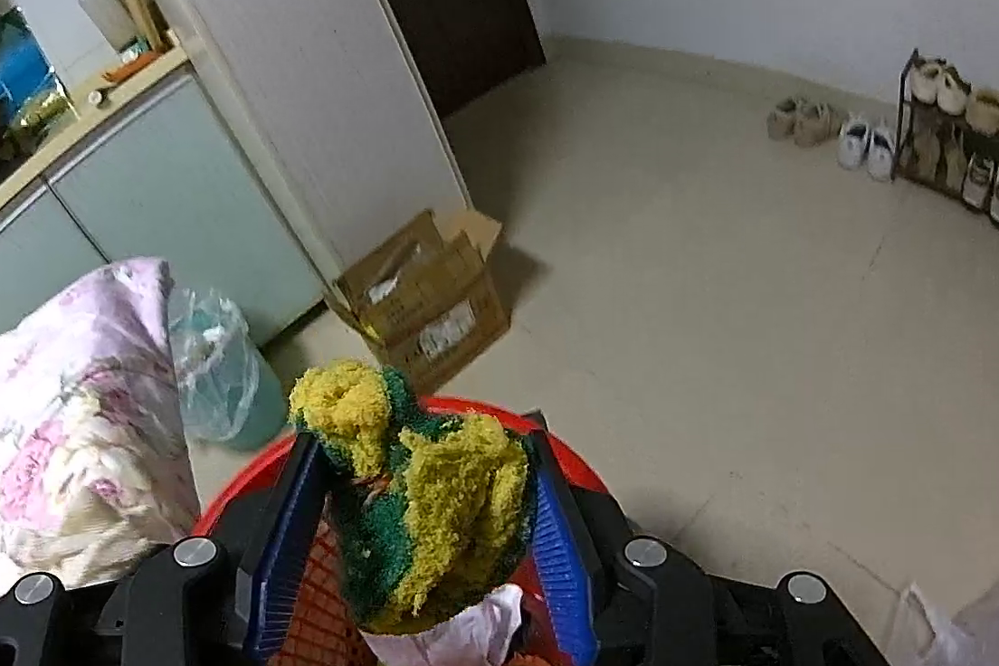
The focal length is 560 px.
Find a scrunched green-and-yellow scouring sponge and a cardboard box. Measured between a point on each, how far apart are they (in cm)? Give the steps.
Scrunched green-and-yellow scouring sponge: at (433, 512), depth ≈ 10.2 cm
Cardboard box: at (423, 300), depth ≈ 102.8 cm
Gap across the image ≈ 6.2 cm
Depth gap = 102.8 - 10.2 = 92.6 cm
Distance = sqrt(gap across the image^2 + depth gap^2) = sqrt(6.2^2 + 92.6^2) = 92.8 cm
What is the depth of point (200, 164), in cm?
110.2
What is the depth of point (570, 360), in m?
1.067
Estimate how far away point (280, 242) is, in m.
1.296
